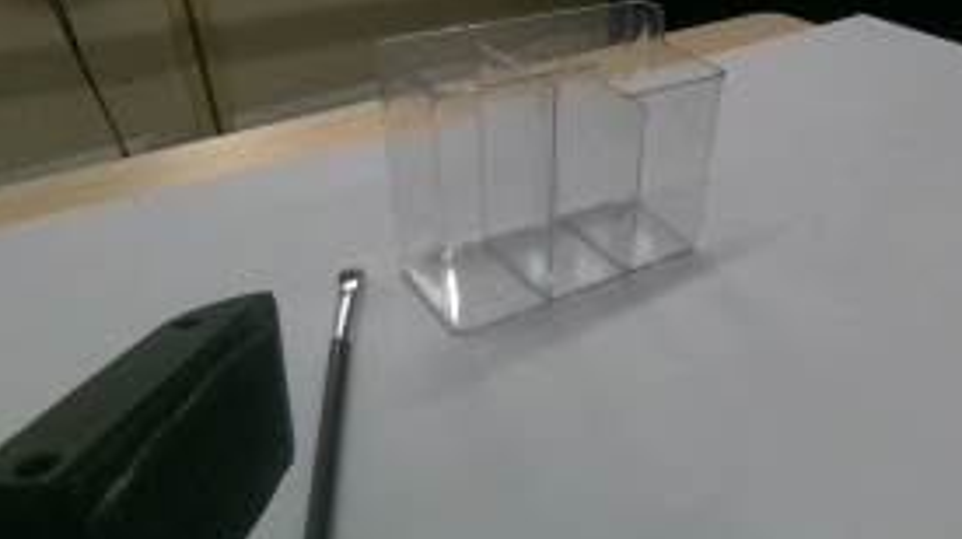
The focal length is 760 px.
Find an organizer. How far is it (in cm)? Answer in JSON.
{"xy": [547, 106], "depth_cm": 26.2}
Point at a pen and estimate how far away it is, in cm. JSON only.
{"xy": [327, 446], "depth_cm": 24.6}
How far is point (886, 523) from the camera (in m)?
0.23
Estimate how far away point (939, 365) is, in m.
0.29
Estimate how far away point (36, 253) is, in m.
0.33
